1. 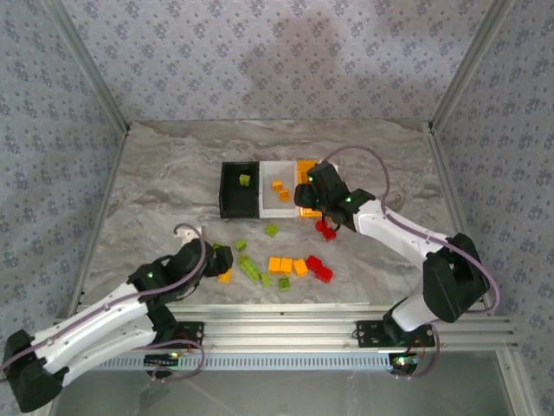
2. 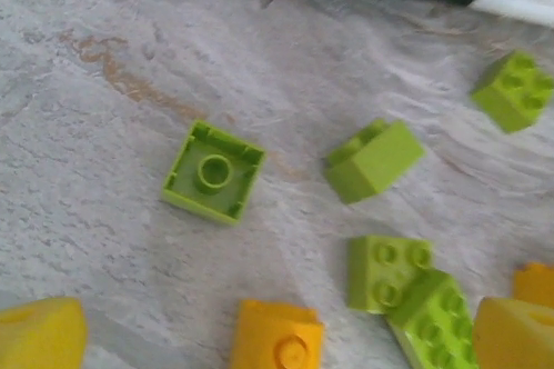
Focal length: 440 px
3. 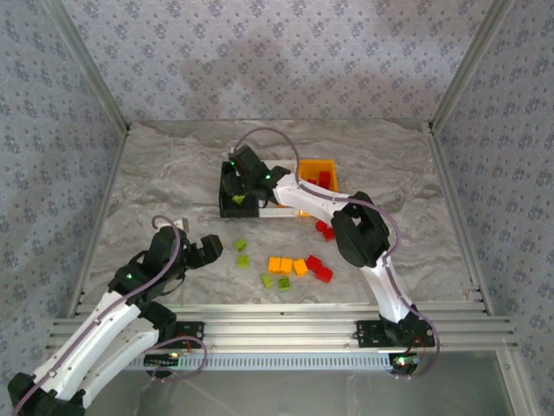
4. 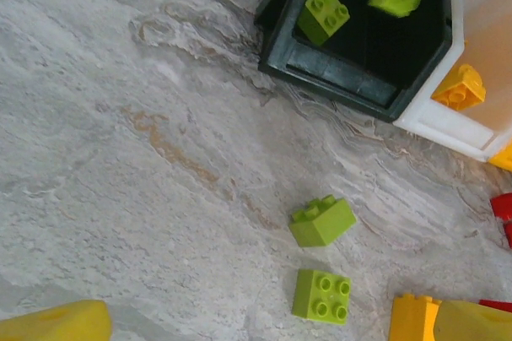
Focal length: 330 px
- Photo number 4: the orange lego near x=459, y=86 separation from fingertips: 288 mm
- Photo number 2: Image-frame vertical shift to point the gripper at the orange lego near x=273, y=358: down
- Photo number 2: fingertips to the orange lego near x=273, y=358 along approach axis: 39 mm
